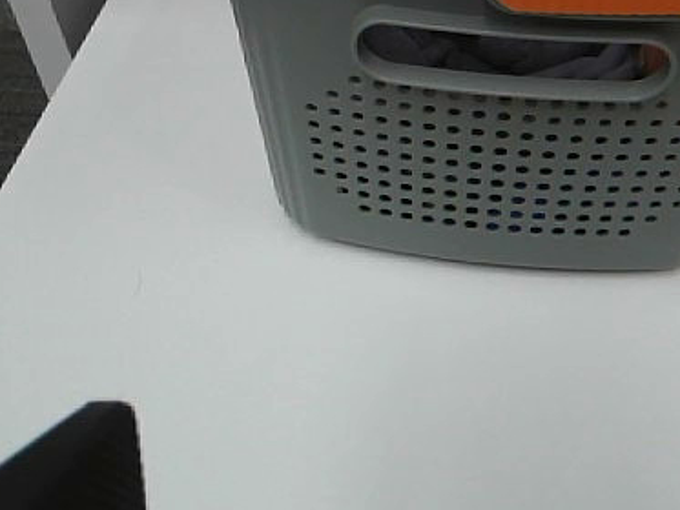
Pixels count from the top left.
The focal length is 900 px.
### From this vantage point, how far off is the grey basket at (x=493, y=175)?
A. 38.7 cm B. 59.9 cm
A

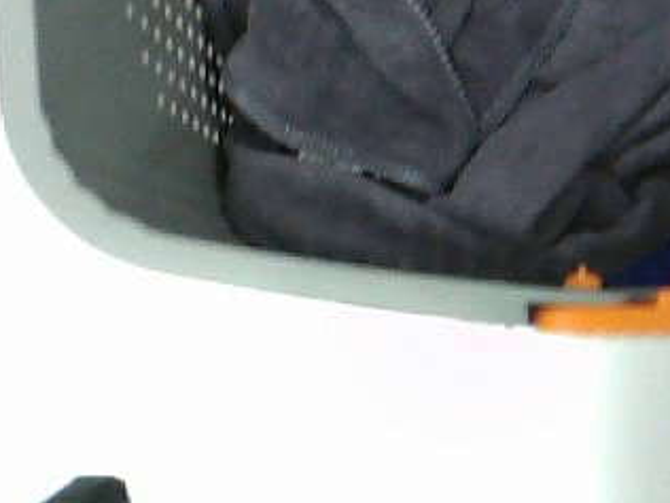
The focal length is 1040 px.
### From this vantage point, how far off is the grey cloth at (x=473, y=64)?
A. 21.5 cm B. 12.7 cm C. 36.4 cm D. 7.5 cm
C

